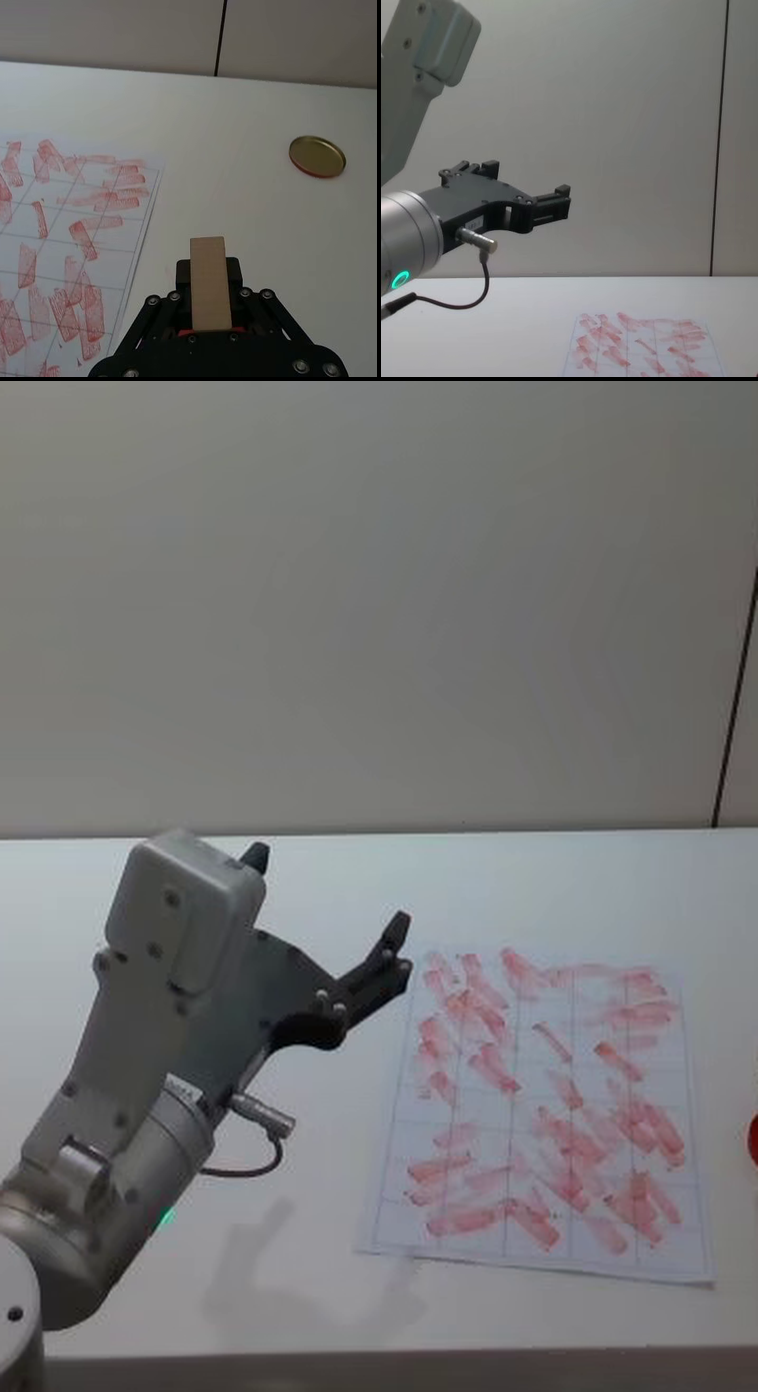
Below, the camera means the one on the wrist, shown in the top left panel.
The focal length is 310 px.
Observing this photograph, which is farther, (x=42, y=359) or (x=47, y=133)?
(x=47, y=133)

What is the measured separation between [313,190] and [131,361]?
0.267 metres

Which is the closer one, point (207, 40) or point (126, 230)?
point (126, 230)

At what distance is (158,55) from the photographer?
43.5 centimetres

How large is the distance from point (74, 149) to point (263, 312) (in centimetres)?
26.9

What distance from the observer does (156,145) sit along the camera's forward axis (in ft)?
1.139

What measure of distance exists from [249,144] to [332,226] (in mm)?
130

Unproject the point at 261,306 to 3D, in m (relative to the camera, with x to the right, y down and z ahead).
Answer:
(0.034, 0.054, 0.142)

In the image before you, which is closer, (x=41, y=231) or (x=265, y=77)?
(x=41, y=231)

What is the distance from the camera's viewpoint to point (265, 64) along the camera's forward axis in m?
0.443

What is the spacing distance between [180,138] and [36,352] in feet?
0.794

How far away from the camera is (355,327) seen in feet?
0.762

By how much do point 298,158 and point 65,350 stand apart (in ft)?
0.932

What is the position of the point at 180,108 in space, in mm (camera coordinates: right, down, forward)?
(-10, -102, 393)

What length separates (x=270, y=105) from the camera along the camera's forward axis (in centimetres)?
41.2

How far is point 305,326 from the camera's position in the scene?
23.1cm

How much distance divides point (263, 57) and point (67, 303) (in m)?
0.392

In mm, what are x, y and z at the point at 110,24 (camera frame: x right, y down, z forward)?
(-102, -214, 405)

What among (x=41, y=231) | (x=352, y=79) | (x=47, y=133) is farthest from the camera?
(x=352, y=79)

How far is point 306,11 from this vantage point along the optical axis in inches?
15.20

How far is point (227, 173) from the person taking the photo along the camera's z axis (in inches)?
12.85

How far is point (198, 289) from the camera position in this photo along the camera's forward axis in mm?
146

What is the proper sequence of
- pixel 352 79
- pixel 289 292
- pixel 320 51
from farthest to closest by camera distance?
pixel 352 79
pixel 320 51
pixel 289 292
